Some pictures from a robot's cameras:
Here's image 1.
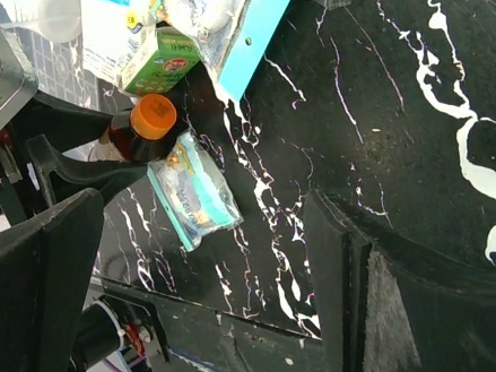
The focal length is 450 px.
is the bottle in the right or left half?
Left

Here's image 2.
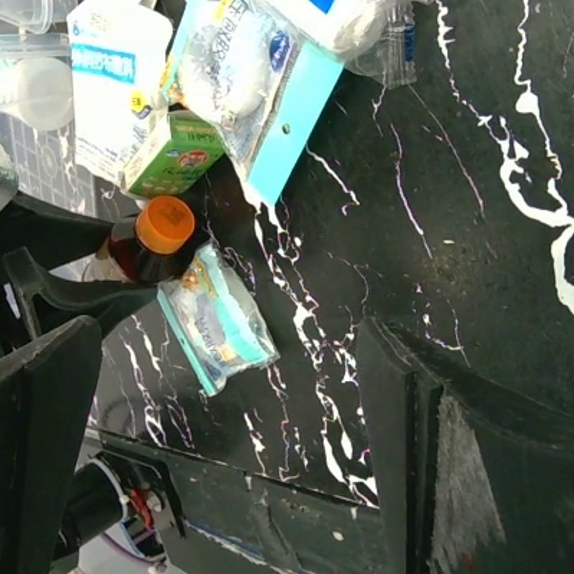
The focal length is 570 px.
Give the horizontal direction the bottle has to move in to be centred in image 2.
Right

